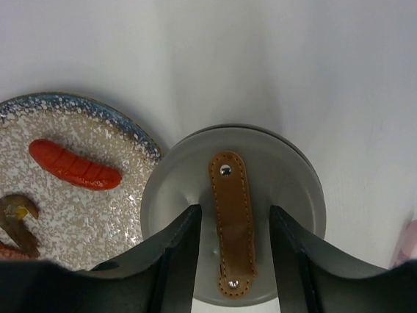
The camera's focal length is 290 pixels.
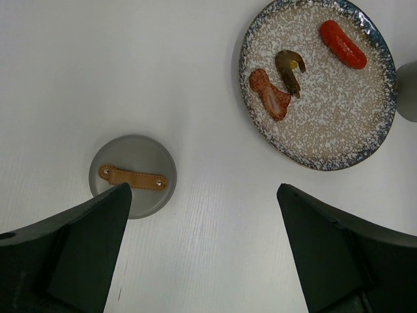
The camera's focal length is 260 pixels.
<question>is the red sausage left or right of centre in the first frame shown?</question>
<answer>left</answer>
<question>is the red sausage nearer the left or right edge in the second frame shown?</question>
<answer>right</answer>
